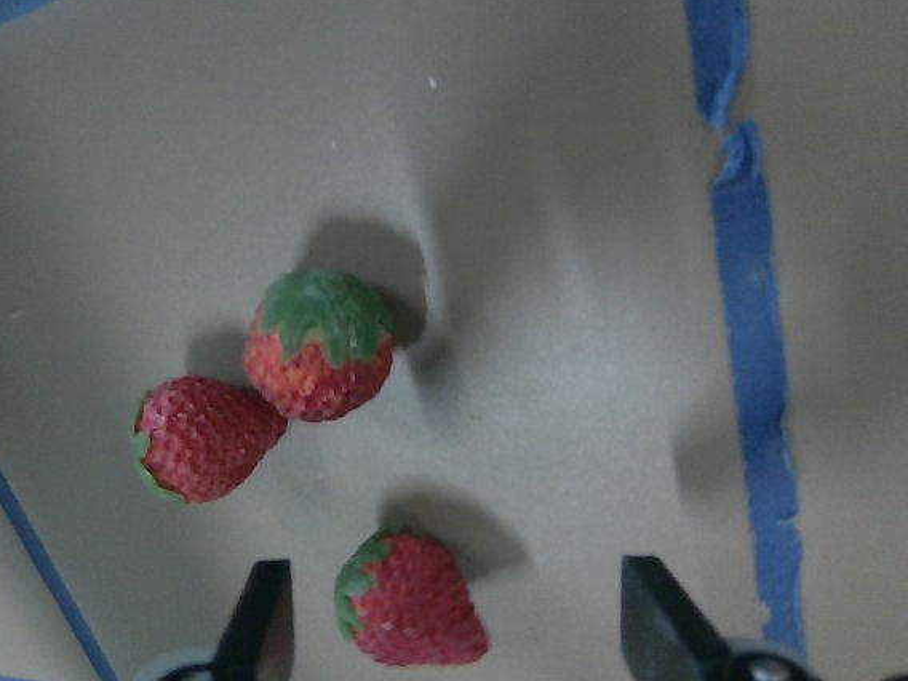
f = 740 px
Q: Given the gripper's current pointing direction, how far ahead of the fingertips is the strawberry at (405,609) in inches?
A: around 0.7 in
Q: From the gripper's perspective, how far above or below its aim is the strawberry at (405,609) in inches?
A: down: 0.5 in
Q: For the strawberry at (405,609), what's the left/right correction for the gripper in inches?
A: left: 0.4 in
